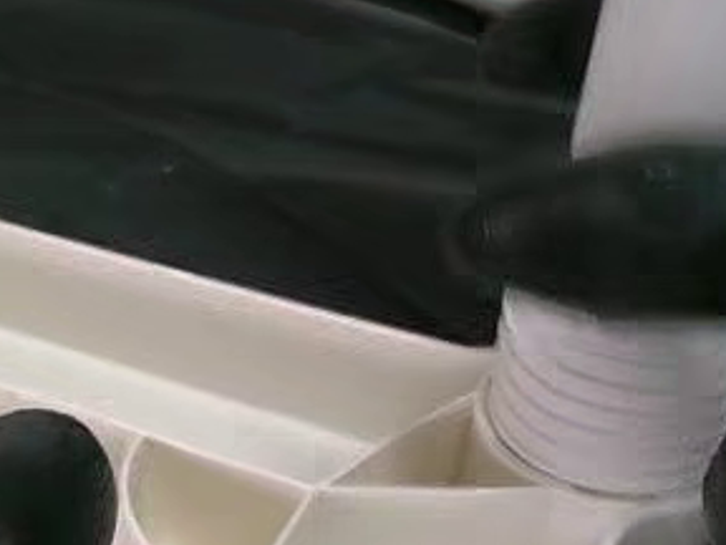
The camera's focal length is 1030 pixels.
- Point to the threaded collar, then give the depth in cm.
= (621,399), 17 cm
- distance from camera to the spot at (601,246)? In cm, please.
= 16
